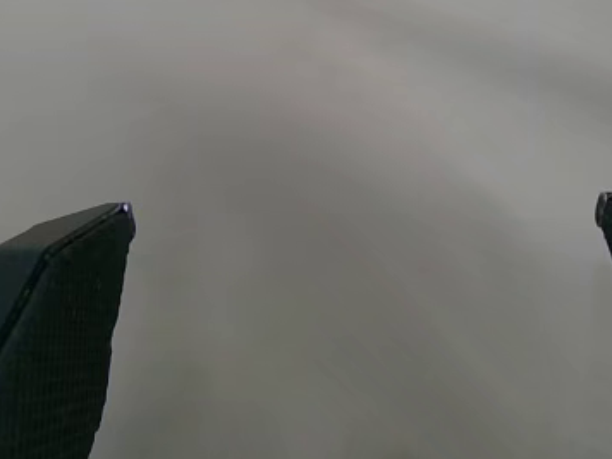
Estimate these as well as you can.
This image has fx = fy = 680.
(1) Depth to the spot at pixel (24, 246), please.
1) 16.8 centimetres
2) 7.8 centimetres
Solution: 2)
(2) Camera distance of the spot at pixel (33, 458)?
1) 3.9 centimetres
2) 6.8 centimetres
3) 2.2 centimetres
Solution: 2)
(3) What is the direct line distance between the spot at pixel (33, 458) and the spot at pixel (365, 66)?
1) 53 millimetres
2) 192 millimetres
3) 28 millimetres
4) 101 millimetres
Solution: 2)
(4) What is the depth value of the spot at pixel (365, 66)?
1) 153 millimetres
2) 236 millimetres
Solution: 2)
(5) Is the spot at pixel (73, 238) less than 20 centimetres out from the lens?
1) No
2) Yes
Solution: 2)
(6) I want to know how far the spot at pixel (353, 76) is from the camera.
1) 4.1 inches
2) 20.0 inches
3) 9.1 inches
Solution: 3)
